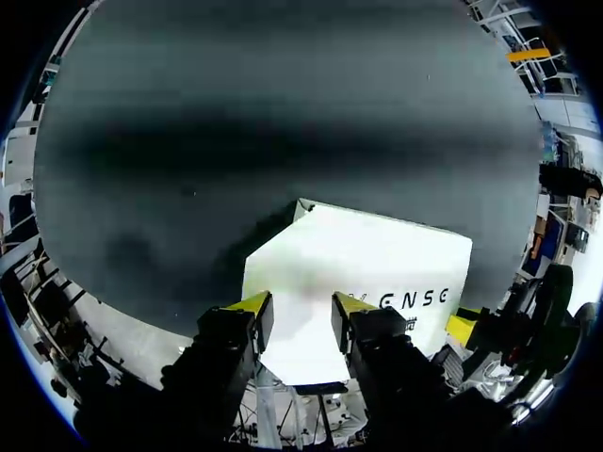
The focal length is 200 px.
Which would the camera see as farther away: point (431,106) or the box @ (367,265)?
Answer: point (431,106)
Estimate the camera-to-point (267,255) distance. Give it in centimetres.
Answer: 11.4 centimeters
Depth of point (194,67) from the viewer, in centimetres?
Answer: 12.2 centimeters
